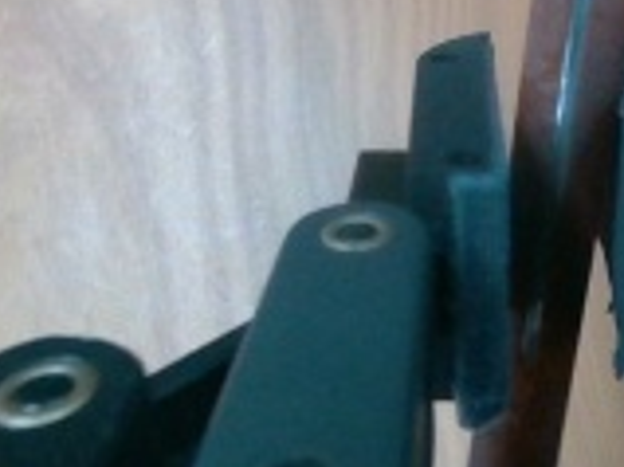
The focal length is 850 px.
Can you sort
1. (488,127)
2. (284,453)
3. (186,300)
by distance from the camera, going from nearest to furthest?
(284,453) < (488,127) < (186,300)

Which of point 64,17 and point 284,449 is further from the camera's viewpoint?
point 64,17

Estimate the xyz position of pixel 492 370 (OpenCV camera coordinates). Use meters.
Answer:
(0.018, 0.013, 0.082)

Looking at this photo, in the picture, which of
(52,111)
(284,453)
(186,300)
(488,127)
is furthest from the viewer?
(52,111)

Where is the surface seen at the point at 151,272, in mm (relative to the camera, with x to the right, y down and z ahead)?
(-31, 8, 184)

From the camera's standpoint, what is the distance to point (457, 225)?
75 mm

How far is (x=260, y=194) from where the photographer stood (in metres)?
0.182

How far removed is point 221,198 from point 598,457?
91 mm

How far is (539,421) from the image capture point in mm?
94

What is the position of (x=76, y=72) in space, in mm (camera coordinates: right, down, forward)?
(-51, -36, 201)

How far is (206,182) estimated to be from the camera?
186 millimetres

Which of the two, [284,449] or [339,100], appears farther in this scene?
[339,100]

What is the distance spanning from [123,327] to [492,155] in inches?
4.77

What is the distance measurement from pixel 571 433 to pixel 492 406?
7.8 cm

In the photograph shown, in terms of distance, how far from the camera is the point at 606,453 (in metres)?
0.150

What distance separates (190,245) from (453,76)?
0.105m

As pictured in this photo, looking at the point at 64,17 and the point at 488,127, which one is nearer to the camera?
the point at 488,127

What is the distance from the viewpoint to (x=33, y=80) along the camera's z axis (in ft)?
0.668

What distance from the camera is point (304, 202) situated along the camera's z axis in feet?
0.587

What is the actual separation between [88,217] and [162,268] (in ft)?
0.068

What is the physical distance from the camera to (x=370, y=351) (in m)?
0.062

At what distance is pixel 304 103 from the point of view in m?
0.185

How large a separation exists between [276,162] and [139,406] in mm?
122
